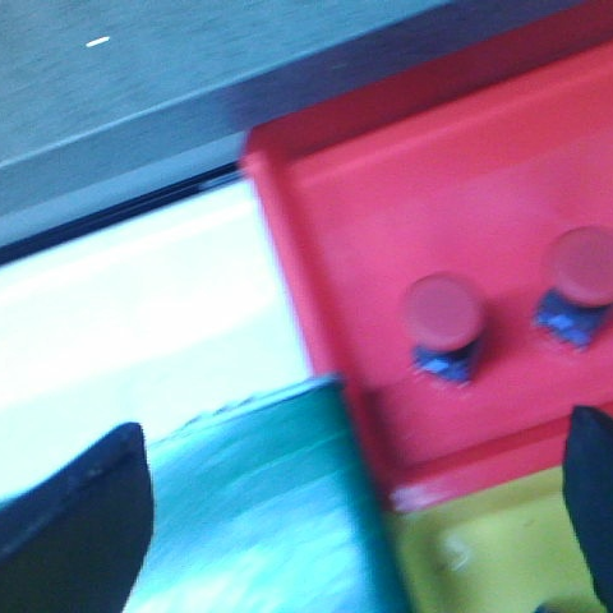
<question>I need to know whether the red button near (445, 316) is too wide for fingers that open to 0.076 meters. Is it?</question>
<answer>Nope</answer>
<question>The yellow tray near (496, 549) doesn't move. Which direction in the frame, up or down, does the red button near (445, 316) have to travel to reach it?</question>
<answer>Down</answer>
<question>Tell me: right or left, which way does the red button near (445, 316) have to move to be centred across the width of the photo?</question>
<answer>Left</answer>
